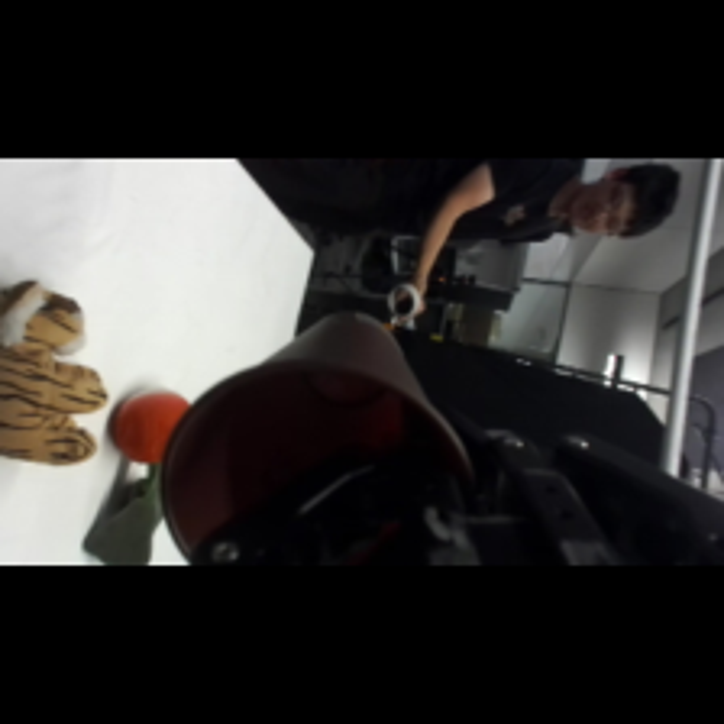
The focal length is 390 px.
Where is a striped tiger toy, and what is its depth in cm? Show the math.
Pixel: (40, 392)
Opposite edges: (53, 295), (53, 463)
Size in pixels = 463 − 295 = 168 px
True size ≈ 12.3 cm
Depth = focal length × true size / size in pixels = 390 × 12.3 / 168 = 28.6 cm
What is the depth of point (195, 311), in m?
0.494
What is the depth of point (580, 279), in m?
3.866
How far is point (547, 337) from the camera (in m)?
3.921
